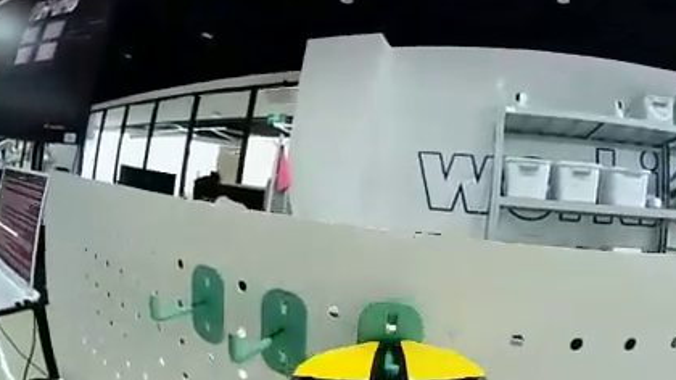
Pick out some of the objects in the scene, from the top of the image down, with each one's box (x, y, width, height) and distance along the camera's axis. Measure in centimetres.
1. white storage bin: [628, 95, 46, 29], 180.0 cm
2. white storage bin: [504, 156, 46, 44], 191.2 cm
3. white storage bin: [550, 161, 50, 42], 183.5 cm
4. large black monitor: [117, 164, 60, 31], 236.0 cm
5. white storage bin: [599, 167, 51, 41], 177.8 cm

